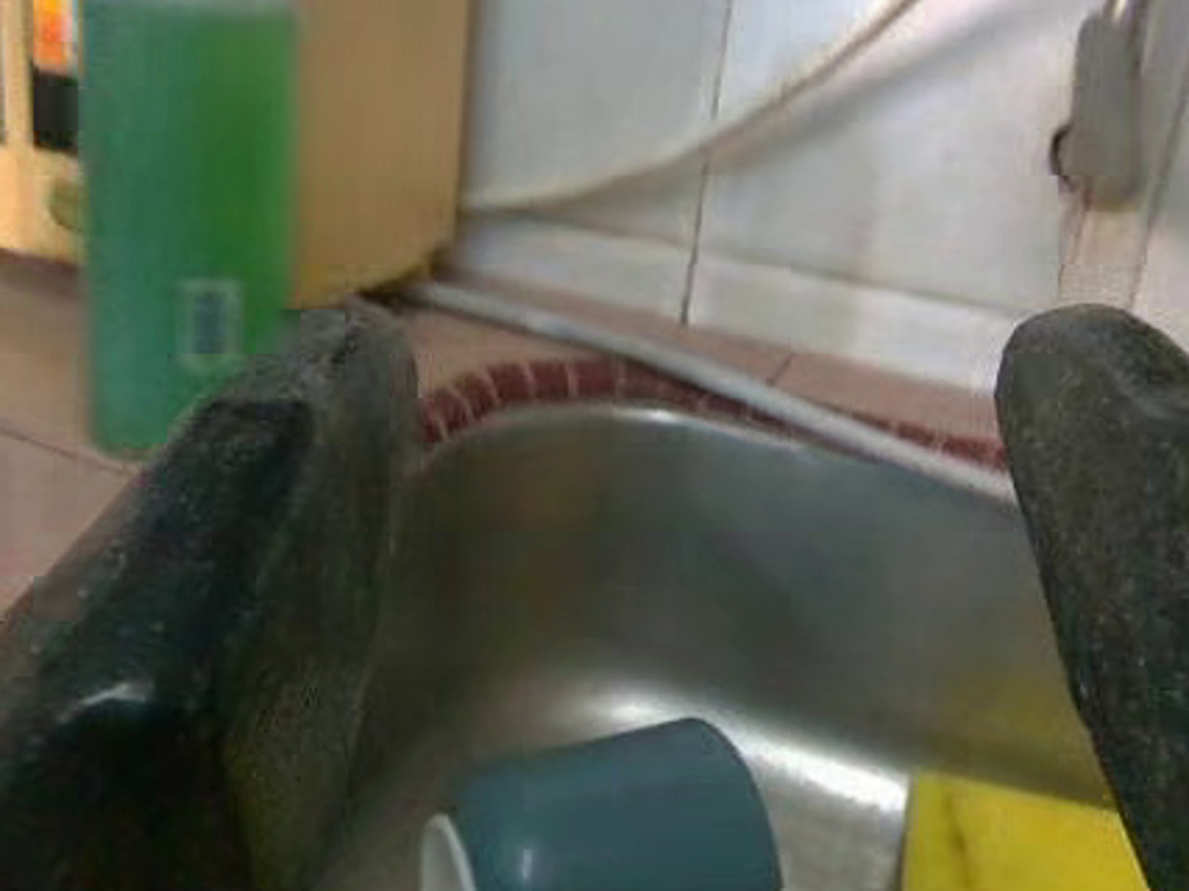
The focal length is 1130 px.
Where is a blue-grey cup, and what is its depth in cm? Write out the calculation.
Position in the image: (608, 847)
Endpoints: (421, 847), (775, 847)
Size in the image = 775 - 421 = 354 px
Actual size ≈ 10.4 cm
Depth = focal length × actual size / size in the image = 1130 × 10.4 / 354 = 33.2 cm
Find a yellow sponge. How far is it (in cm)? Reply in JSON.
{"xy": [1028, 867], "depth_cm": 38.3}
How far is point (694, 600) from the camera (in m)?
0.449
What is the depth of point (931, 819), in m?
0.403
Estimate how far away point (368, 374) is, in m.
0.087
